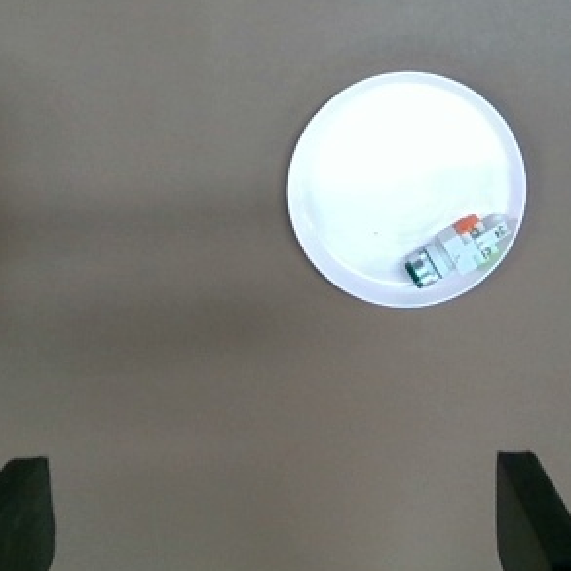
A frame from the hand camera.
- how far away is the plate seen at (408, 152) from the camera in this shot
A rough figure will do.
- 59 centimetres or so.
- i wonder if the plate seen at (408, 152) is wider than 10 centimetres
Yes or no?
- Yes.
